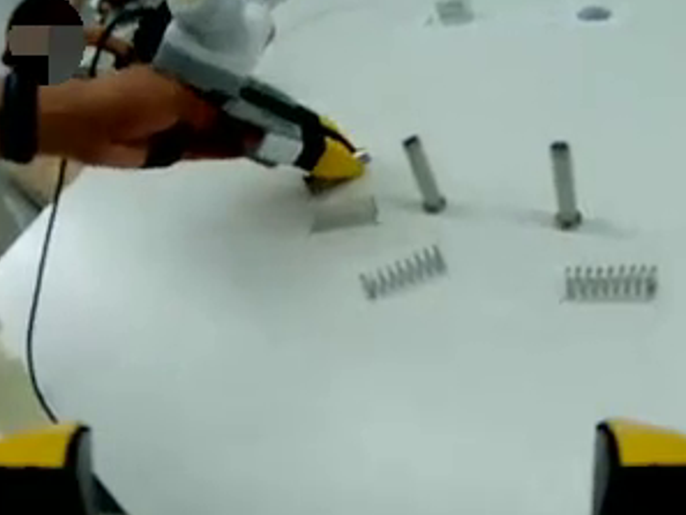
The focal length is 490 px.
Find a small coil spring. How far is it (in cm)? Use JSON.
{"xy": [426, 264], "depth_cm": 29.1}
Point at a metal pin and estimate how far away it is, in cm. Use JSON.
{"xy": [433, 197], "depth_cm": 32.2}
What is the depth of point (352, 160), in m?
0.382
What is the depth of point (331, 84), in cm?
55.1
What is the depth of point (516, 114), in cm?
37.4
